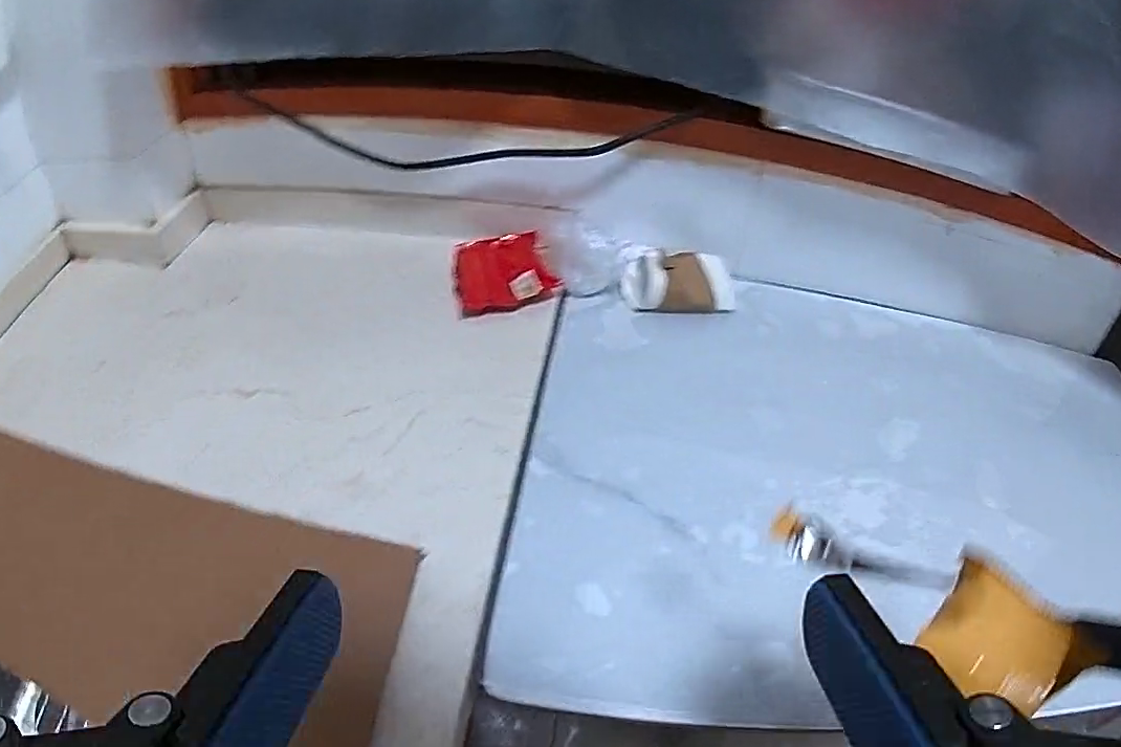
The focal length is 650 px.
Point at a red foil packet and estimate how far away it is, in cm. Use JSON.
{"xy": [504, 272], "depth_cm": 53.5}
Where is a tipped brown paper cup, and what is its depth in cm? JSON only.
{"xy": [682, 281], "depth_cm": 53.4}
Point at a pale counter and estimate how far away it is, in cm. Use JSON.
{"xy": [801, 425], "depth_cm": 46.6}
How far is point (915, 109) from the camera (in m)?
0.41
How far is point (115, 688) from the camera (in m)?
0.27
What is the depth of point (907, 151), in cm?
43.3
